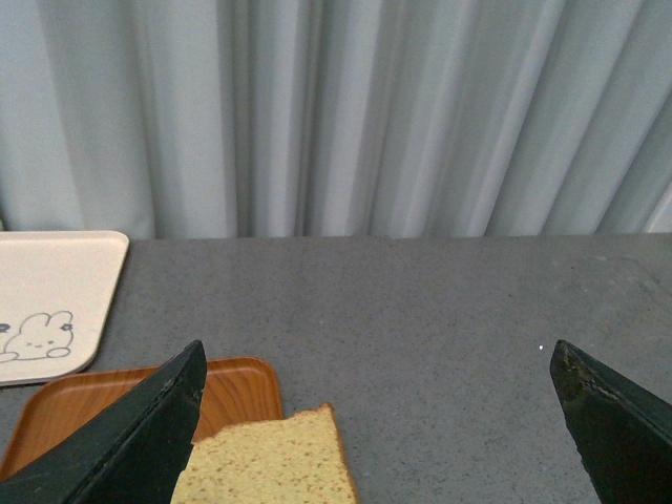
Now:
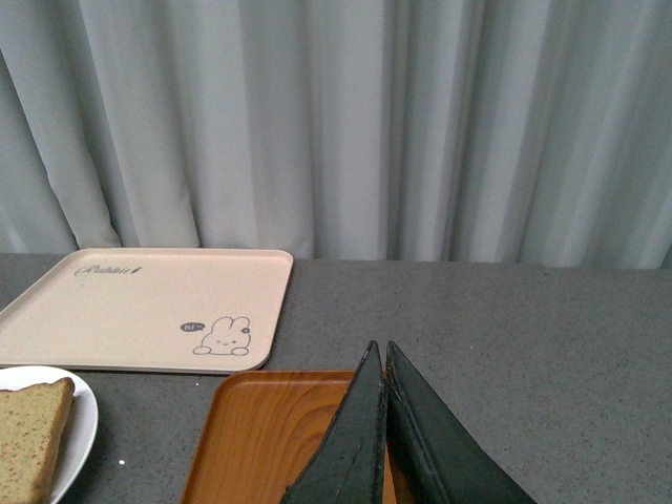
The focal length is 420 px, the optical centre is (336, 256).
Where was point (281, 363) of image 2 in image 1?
[113, 360]
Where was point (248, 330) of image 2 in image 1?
[70, 326]
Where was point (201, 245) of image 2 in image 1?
[6, 228]
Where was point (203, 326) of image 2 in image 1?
[7, 327]
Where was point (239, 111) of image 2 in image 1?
[40, 63]
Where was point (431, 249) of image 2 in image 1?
[283, 223]
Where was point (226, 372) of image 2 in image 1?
[39, 380]
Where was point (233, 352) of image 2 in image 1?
[49, 354]
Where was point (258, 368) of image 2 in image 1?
[83, 369]
